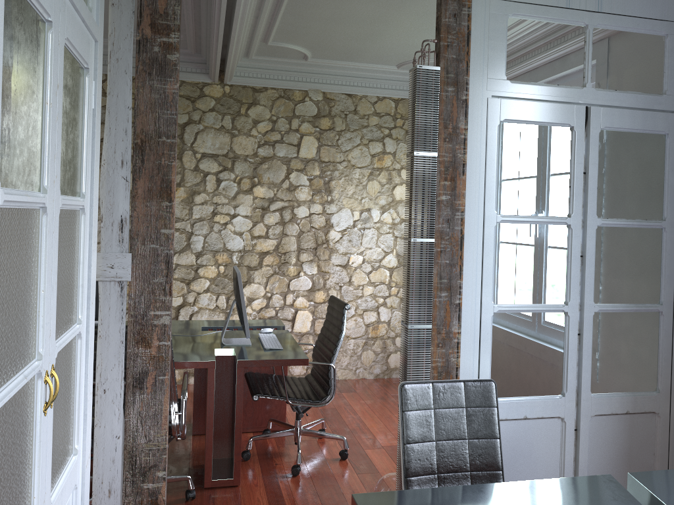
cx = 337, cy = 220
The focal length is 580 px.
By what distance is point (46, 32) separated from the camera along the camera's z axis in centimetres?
152

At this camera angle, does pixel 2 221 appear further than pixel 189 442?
No

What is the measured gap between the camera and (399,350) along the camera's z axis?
5800 millimetres

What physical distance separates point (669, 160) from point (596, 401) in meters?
1.29

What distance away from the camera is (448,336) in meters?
2.72

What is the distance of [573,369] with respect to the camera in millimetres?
2878

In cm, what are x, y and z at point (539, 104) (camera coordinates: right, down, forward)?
(98, -56, 282)

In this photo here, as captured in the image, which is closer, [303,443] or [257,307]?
[303,443]

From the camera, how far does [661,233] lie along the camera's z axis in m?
3.00

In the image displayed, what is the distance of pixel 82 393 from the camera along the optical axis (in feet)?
6.77

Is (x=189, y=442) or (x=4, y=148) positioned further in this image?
(x=189, y=442)

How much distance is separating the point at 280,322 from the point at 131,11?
108 inches

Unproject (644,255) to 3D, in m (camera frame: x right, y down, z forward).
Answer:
(1.57, 0.18, 2.98)

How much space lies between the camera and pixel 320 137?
220 inches

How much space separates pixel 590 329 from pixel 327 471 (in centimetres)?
181

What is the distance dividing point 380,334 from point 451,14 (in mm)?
3696

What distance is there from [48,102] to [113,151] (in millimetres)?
967

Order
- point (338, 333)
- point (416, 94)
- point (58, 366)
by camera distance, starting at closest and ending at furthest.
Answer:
1. point (58, 366)
2. point (416, 94)
3. point (338, 333)

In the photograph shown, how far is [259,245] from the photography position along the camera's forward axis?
5477mm

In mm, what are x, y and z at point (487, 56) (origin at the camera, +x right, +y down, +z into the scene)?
(711, -772, 2756)

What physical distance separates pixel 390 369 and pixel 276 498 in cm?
269

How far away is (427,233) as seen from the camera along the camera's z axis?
269cm

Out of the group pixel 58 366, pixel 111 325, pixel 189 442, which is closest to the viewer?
pixel 58 366
